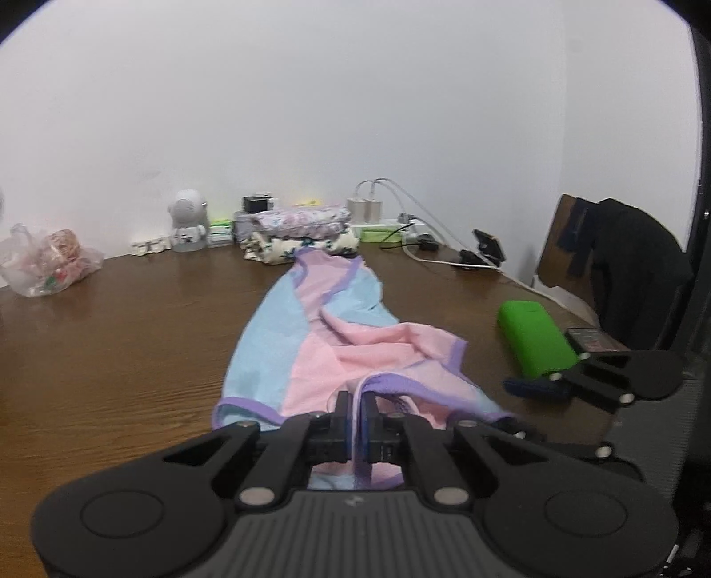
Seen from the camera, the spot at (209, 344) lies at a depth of 34 cm.
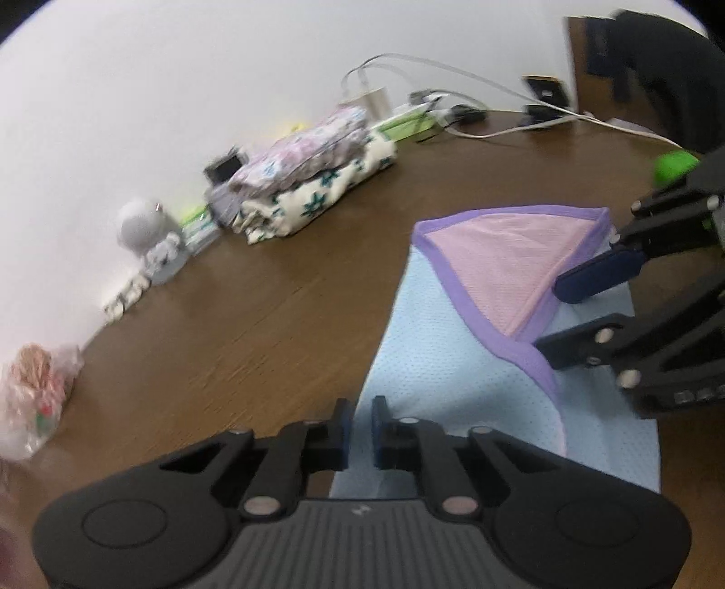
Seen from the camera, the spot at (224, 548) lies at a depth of 5 cm.
